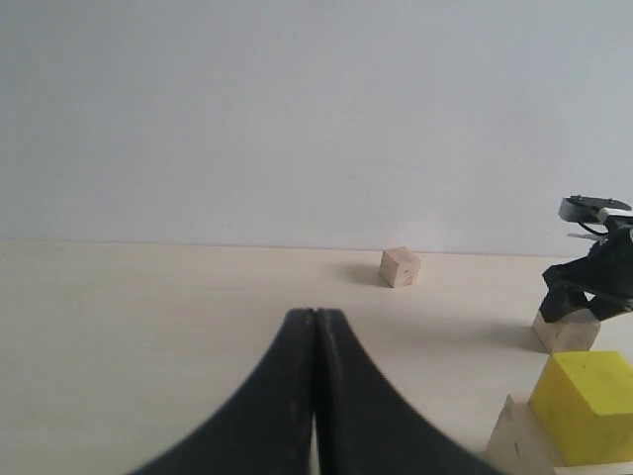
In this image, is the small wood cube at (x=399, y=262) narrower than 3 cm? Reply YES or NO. NO
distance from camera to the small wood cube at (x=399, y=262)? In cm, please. Looks like 66.7 cm.
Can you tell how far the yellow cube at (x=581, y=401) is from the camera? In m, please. It's 0.355 m away.
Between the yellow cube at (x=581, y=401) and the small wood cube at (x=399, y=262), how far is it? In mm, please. Close to 329 mm.
